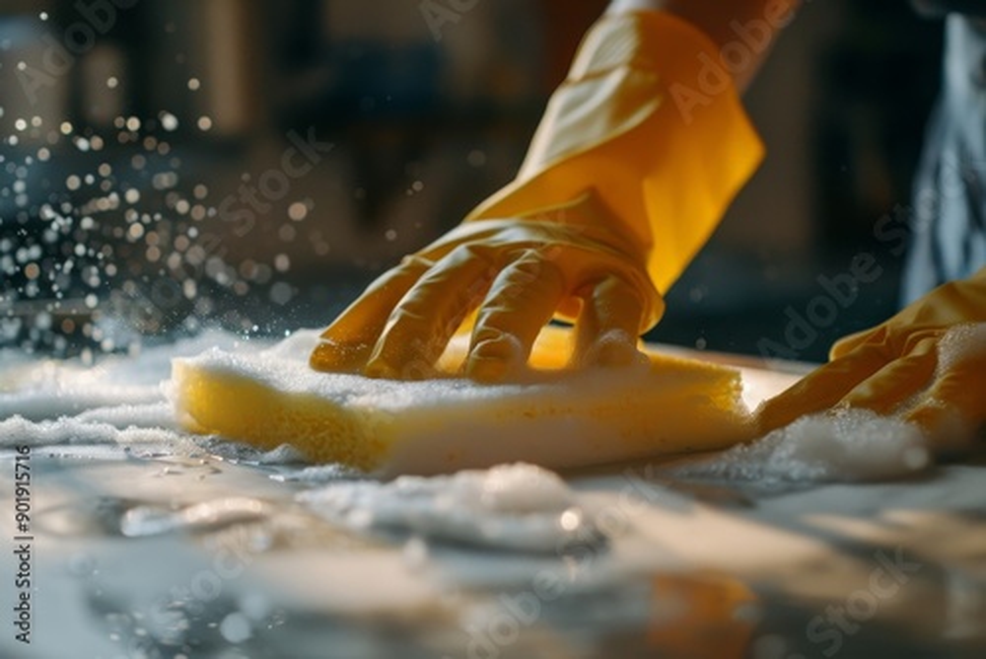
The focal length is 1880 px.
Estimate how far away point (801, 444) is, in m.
0.579
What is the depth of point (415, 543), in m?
0.503
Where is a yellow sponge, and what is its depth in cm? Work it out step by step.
Position in the image: (460, 409)
Edges: (176, 405), (744, 417)
Apparent size = sqrt((744 - 176)**2 + (417 - 405)**2) = 568 px
Real size ~ 17.9 cm
Distance from the camera = focal length * real size / apparent size = 1880 * 17.9 / 568 = 59.2 cm
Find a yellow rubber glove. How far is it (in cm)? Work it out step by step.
Position in the image: (572, 218)
Edges: (371, 375), (726, 83)
Apparent size = sqrt((726 - 371)**2 + (375 - 83)**2) = 460 px
Real size ~ 17.5 cm
Distance from the camera = focal length * real size / apparent size = 1880 * 17.5 / 460 = 71.5 cm
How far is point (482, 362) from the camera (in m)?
0.602
